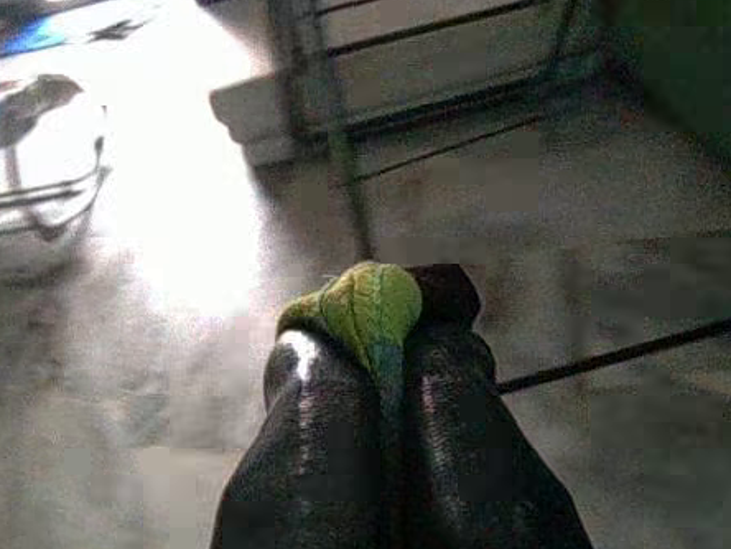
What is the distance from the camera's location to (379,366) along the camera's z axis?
0.247ft

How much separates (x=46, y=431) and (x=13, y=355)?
0.20 m

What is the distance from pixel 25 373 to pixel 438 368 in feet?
3.74

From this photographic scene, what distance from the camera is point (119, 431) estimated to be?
3.072ft

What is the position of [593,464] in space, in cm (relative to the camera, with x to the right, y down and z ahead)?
(27.7, 23.1, 81.6)

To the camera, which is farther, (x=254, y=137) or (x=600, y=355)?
(x=254, y=137)

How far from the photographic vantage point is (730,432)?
0.83 m

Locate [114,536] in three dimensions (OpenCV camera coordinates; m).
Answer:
(-0.320, 0.332, 0.814)

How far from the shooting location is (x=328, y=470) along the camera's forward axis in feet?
0.20

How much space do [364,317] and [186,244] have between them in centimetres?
123.0

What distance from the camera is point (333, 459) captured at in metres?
0.06

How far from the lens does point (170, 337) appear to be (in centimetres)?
107.1

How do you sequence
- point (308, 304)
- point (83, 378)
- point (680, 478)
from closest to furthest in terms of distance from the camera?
1. point (308, 304)
2. point (680, 478)
3. point (83, 378)

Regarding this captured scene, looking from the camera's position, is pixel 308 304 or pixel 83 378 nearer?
pixel 308 304

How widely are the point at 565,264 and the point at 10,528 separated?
88.9 centimetres

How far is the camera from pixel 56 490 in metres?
0.87

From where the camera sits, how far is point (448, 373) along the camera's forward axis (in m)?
0.07
